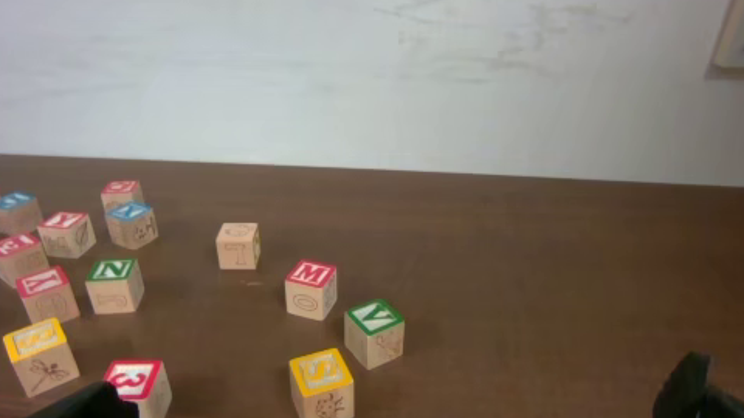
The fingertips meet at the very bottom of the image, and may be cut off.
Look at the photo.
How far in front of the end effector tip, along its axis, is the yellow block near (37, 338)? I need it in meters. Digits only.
0.181
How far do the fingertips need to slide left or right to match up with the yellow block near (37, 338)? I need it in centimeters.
20.7 to the left
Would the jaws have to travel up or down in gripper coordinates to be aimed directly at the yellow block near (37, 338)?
down
